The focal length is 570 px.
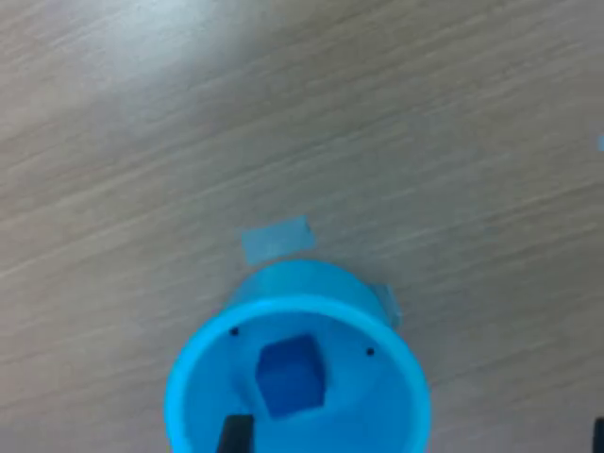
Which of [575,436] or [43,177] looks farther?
[575,436]

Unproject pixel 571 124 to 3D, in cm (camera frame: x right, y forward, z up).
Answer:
(11.8, 25.5, 4.6)

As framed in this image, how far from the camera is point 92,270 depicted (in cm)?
28.1

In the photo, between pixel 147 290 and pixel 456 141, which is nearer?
pixel 456 141

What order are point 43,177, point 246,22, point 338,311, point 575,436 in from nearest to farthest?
point 338,311, point 246,22, point 43,177, point 575,436

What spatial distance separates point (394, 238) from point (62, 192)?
157 millimetres

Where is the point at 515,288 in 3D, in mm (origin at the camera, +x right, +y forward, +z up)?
(102, 276, -29)

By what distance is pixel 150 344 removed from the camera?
0.291 m

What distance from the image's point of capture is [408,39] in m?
0.247

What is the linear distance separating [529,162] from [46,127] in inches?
8.56

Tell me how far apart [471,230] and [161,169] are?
0.480 feet

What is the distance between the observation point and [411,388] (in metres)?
0.211

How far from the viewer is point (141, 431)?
30.5 centimetres

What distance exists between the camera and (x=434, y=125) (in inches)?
10.11

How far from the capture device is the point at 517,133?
10.10 inches

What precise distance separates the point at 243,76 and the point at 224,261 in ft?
0.285

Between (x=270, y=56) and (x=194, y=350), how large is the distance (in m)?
0.128

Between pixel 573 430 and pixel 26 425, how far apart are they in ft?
0.927

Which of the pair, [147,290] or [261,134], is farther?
[147,290]

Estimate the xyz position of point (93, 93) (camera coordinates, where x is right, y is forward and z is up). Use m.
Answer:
(-0.092, 0.258, 0.060)

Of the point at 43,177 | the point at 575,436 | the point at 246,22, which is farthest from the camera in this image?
the point at 575,436

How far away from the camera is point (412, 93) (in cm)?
25.3

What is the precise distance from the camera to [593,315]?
0.279 meters
